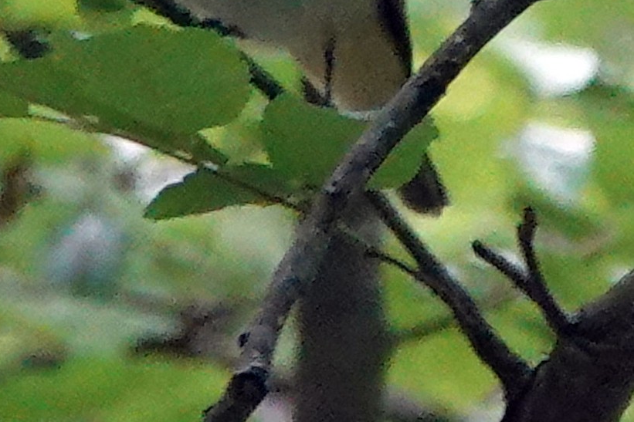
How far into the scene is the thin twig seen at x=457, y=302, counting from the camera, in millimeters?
382mm.

